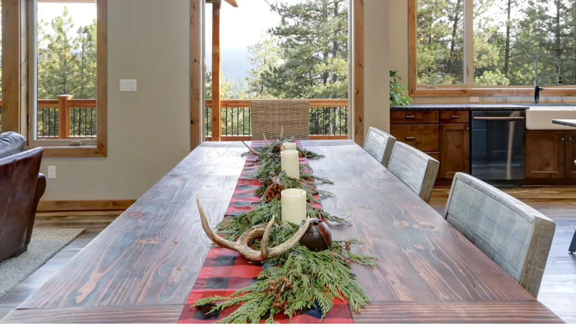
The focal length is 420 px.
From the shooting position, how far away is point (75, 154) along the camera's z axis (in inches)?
154

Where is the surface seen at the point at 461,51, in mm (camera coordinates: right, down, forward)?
(2157, -1368, 5273)

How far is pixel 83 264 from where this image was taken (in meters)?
0.87

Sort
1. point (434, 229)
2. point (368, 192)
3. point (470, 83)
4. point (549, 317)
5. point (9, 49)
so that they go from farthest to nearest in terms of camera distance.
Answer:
point (470, 83) → point (9, 49) → point (368, 192) → point (434, 229) → point (549, 317)

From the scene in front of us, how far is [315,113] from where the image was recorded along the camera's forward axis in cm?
704

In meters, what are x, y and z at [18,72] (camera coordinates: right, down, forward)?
(-2.46, -0.82, 3.87)

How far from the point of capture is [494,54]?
530cm

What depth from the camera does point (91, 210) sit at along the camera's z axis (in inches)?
155

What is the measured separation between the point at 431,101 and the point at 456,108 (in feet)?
2.48

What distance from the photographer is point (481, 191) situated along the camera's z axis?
3.47 feet

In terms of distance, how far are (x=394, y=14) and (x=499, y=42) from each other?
4.55ft

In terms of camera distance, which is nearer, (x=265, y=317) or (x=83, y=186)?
(x=265, y=317)

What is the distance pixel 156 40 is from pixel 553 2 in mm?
4797

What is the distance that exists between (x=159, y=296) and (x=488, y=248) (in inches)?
28.8

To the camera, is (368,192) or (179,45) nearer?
(368,192)

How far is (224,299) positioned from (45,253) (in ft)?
8.40

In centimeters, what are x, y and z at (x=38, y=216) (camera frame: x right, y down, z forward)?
(-219, 48, 372)

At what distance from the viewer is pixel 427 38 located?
207 inches

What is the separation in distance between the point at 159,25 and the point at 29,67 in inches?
50.8

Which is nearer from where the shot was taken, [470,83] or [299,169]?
[299,169]

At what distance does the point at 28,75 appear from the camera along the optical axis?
13.0 ft

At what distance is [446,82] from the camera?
531cm

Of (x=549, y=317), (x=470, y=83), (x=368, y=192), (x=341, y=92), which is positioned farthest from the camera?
(x=341, y=92)
